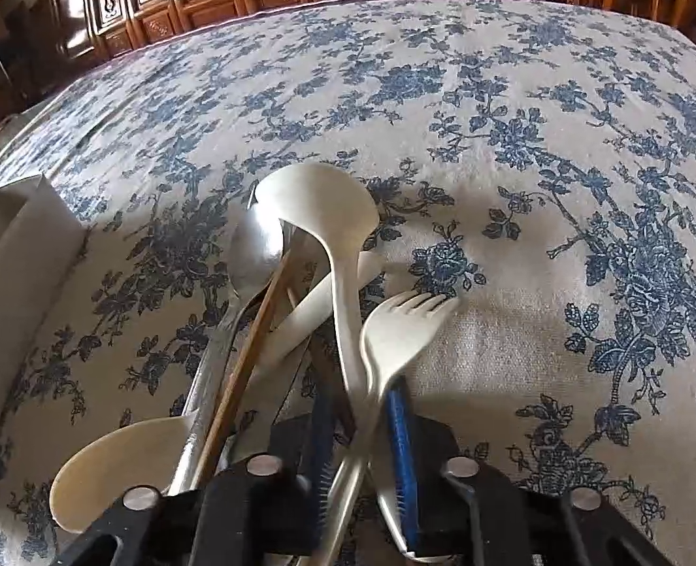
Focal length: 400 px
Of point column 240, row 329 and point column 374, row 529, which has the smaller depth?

Point column 374, row 529.

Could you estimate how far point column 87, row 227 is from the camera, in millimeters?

Roughly 238 millimetres.

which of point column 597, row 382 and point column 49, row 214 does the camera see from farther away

Point column 49, row 214.

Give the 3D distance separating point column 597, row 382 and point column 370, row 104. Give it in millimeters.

Roughly 217 millimetres.

